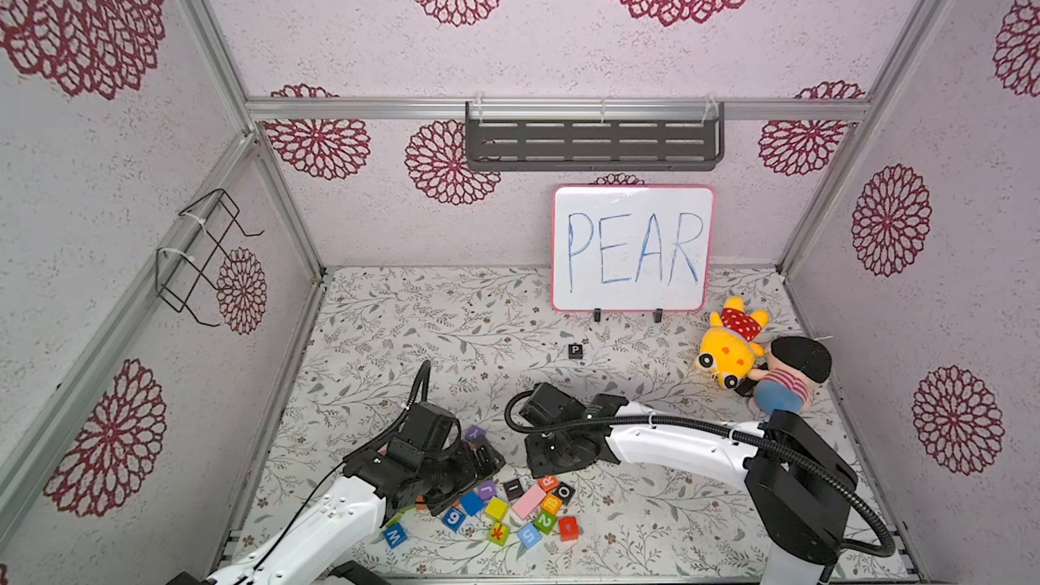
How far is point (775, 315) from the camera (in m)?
1.150
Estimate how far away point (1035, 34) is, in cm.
66.7
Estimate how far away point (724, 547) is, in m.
0.825
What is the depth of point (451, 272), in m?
1.235
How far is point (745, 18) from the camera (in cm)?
84.3
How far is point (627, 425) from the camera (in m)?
0.595
